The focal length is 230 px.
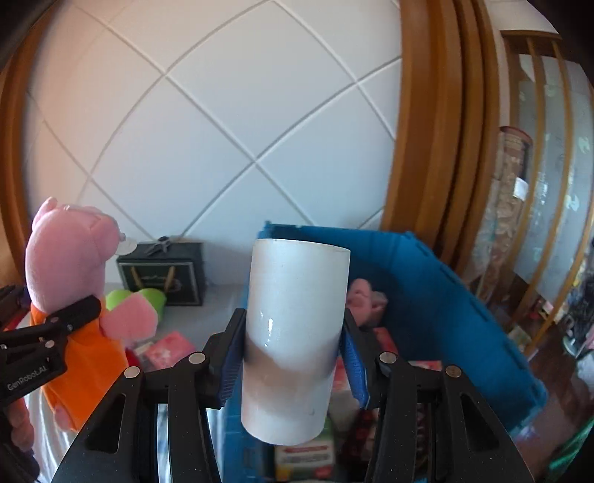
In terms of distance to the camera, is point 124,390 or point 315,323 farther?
point 315,323

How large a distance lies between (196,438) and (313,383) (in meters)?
0.063

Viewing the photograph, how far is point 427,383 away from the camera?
61mm

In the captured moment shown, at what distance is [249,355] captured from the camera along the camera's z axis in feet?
0.316

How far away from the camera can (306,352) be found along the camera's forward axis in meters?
0.090

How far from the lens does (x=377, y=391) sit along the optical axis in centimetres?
6.1

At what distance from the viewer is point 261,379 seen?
91 millimetres

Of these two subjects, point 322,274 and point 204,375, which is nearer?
point 204,375

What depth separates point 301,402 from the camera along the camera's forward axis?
0.294 ft

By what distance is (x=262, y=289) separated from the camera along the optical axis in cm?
9.5

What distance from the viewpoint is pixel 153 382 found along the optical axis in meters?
0.060

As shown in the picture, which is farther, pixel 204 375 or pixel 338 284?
pixel 338 284

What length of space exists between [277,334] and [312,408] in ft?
0.149

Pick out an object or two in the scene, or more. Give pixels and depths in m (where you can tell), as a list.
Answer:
- blue bin [427,297]
- cup [293,334]: 0.089 m

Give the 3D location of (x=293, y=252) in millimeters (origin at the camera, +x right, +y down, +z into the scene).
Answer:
(-1, 0, 90)

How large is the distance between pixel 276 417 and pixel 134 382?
6.6 cm

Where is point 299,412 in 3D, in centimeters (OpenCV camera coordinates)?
(0.2, 7.5, 8.9)

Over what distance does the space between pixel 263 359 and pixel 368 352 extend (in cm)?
4.4
